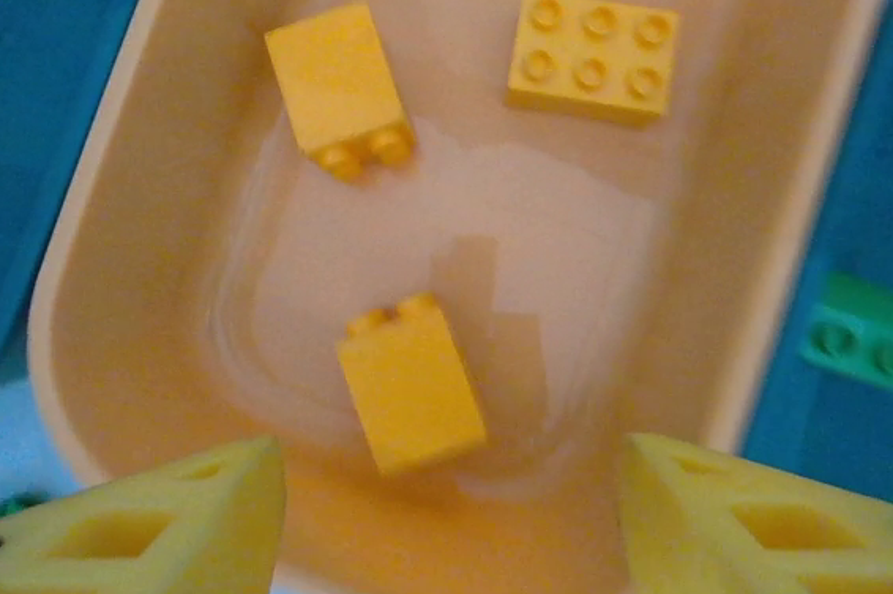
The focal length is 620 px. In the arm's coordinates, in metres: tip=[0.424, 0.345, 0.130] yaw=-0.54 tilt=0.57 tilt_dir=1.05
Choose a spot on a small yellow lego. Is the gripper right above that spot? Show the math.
Small yellow lego: at (594, 59)
Spot straight below the gripper: (451, 394)
Error right in the picture: about 0.044 m
Error up in the picture: about 0.098 m
Picture right, in the arm's axes = (cos(yaw), sin(yaw)) = (cos(-0.54), sin(-0.54)) = (0.858, -0.514)
Picture up, in the arm's axes = (-sin(yaw), cos(yaw)) = (0.514, 0.858)
Move = error right * picture right + error up * picture up = 0.044 * (0.858, -0.514) + 0.098 * (0.514, 0.858) = (0.088, 0.061) m
New position = tip + move = (0.424, 0.345) + (0.088, 0.061) = (0.512, 0.406) m
Distance to move = sqrt(0.088^2 + 0.061^2) = 0.107 m
Lined up (within 0.02 m)? 0.107 >= 0.02, so no
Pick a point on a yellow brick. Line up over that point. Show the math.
Yellow brick: at (341, 100)
Spot straight below the gripper: (451, 394)
Error right in the picture: about -0.029 m
Error up in the picture: about 0.084 m
Picture right, in the arm's axes = (cos(yaw), sin(yaw)) = (cos(-0.54), sin(-0.54)) = (0.858, -0.514)
Picture up, in the arm's axes = (-sin(yaw), cos(yaw)) = (0.514, 0.858)
Move = error right * picture right + error up * picture up = -0.029 * (0.858, -0.514) + 0.084 * (0.514, 0.858) = (0.018, 0.087) m
New position = tip + move = (0.424, 0.345) + (0.018, 0.087) = (0.442, 0.432) m
Distance to move = sqrt(0.018^2 + 0.087^2) = 0.089 m
Lined up before moving (within 0.02 m)? 0.089 >= 0.02, so no
